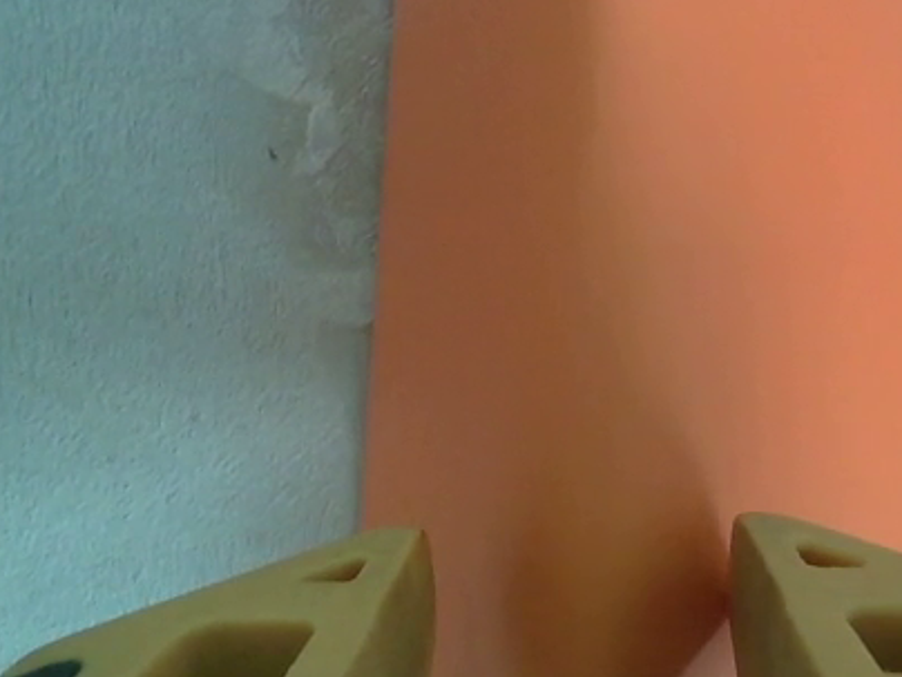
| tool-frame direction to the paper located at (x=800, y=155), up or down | up |
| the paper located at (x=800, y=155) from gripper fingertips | 0.054 m |
